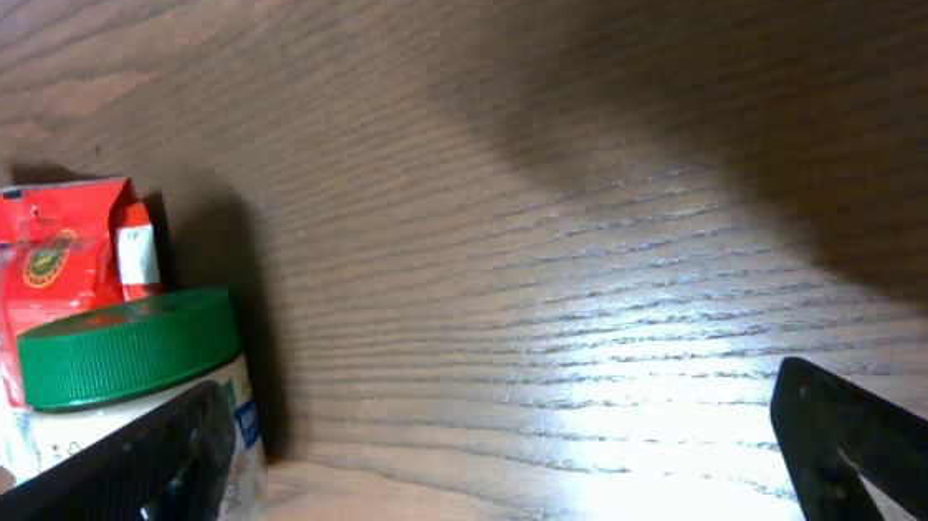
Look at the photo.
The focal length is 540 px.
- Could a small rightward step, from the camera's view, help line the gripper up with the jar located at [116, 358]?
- No
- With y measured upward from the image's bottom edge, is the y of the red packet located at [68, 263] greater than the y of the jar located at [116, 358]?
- Yes
